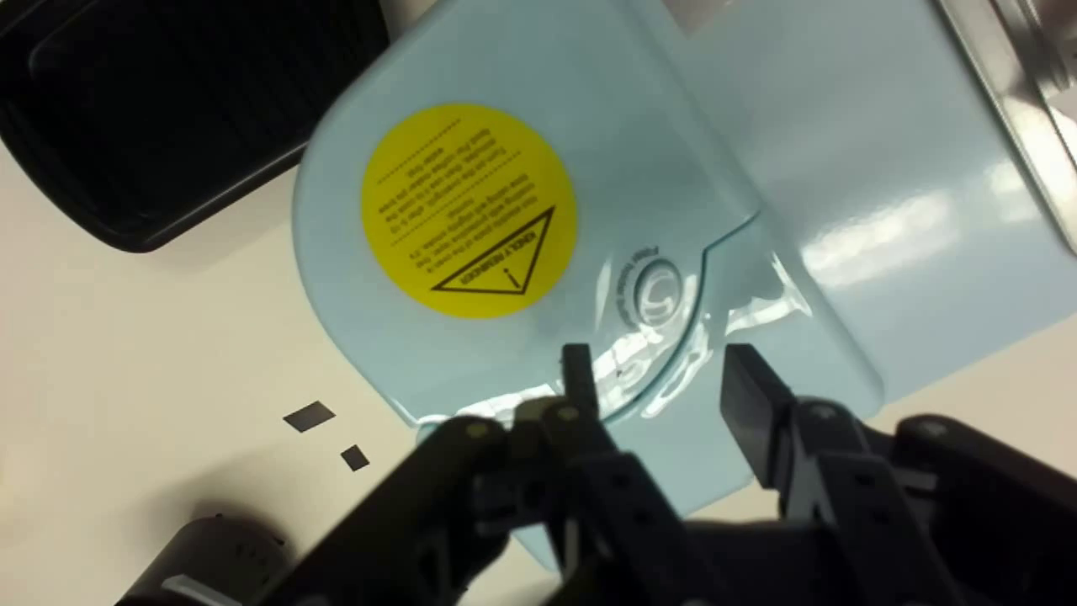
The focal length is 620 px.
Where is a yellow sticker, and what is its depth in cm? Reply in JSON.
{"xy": [469, 200], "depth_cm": 18.0}
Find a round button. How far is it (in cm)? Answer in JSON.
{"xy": [660, 276], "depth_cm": 18.1}
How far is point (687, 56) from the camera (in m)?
0.162
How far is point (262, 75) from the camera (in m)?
0.377
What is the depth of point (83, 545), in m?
0.569
